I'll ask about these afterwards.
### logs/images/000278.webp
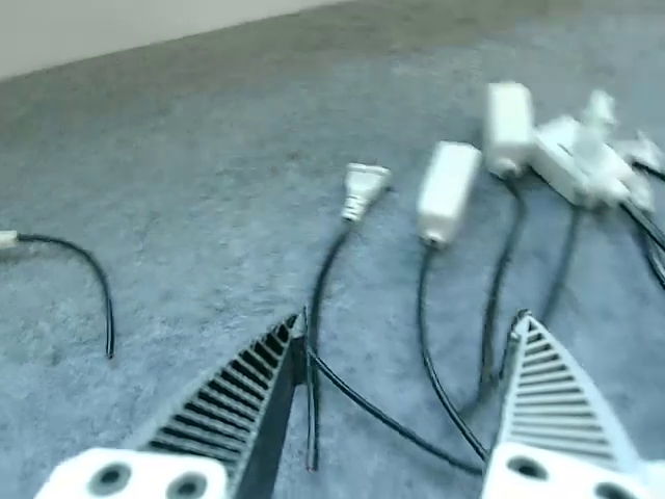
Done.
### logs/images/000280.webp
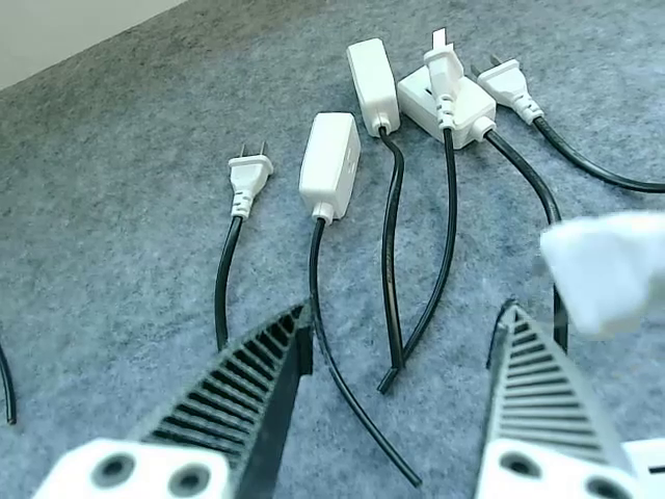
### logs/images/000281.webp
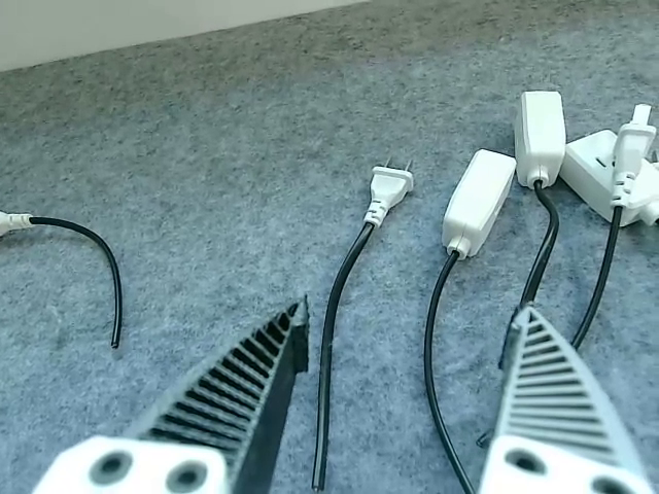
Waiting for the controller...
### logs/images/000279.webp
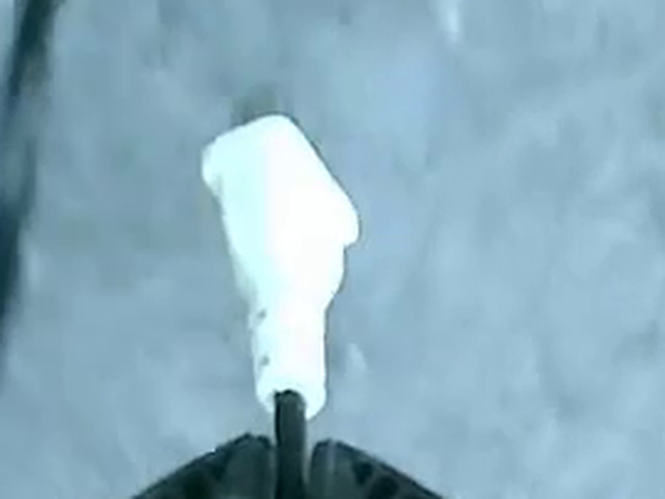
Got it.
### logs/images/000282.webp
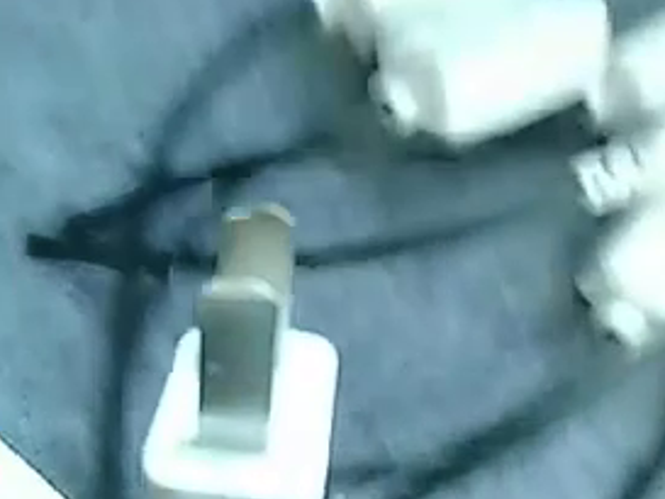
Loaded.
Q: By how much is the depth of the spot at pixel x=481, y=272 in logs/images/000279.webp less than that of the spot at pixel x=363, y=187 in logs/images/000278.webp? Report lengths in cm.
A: 6.5 centimetres.
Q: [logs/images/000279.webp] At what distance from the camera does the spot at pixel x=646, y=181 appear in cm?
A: Around 18.7 centimetres.
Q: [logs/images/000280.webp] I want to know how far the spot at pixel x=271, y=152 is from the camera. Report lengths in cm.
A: Around 27.2 centimetres.
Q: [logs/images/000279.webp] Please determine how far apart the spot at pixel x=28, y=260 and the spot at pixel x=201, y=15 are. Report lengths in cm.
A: Around 5.2 centimetres.
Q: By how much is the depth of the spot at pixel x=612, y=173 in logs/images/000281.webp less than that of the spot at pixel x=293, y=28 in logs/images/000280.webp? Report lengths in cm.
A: 10.5 centimetres.
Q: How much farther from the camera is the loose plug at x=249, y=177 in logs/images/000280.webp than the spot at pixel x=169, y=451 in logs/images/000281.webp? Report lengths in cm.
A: 17.5 centimetres.
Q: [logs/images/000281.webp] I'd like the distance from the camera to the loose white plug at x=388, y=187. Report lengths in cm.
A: Around 25.3 centimetres.
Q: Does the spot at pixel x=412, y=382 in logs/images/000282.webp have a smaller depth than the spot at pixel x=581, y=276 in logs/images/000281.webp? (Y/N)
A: N.
